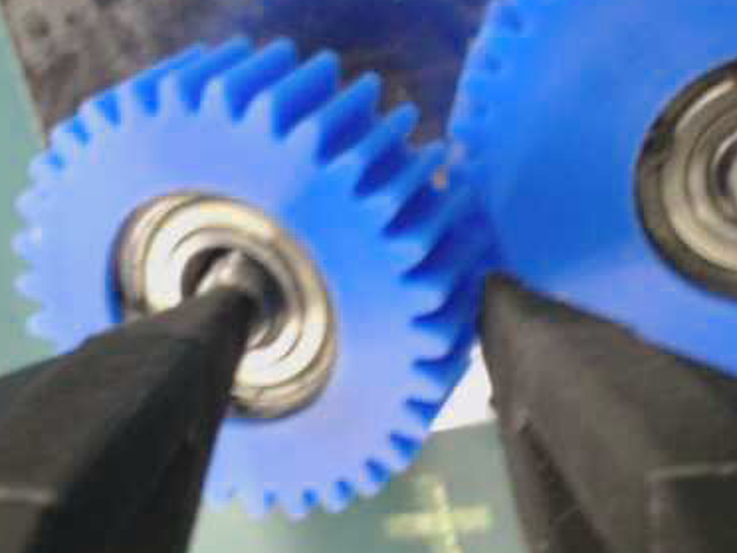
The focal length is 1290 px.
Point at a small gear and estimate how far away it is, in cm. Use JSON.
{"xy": [329, 201], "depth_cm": 15.2}
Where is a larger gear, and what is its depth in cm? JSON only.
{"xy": [625, 44], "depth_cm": 16.0}
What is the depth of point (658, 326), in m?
0.173
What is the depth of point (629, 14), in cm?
15.9
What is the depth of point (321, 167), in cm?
15.2
